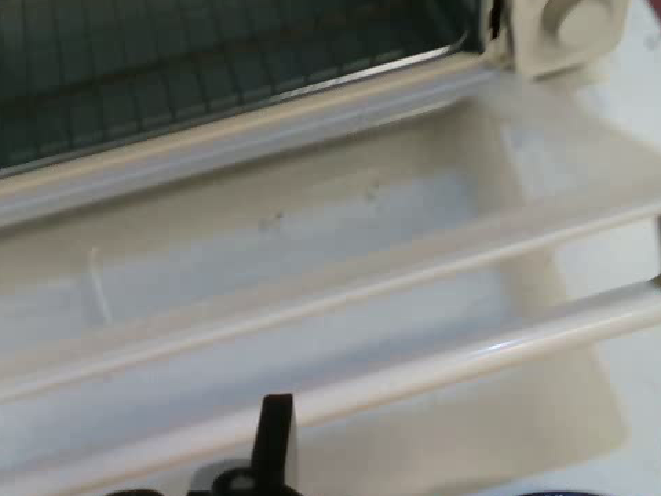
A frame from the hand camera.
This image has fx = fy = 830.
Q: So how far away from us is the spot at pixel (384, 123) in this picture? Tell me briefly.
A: Somewhere near 51.6 cm.
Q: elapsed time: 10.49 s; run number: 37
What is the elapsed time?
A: The elapsed time is 10.49 s.
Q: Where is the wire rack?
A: Inside the oven
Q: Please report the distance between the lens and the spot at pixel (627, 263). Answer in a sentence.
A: I'd say 50.0 cm.
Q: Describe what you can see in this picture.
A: A cream-coloured appliance that looks like a toaster oven stands with its door folded down, showing a wire rack inside. The door has a see-through panel and a long pale handle bar, and a round knob is at the upper right. Part of a black gripper shows at the bottom edge.
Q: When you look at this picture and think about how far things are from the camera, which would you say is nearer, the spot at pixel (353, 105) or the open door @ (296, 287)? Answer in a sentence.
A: The open door @ (296, 287) is closest.
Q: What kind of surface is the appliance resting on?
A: A plain white surface
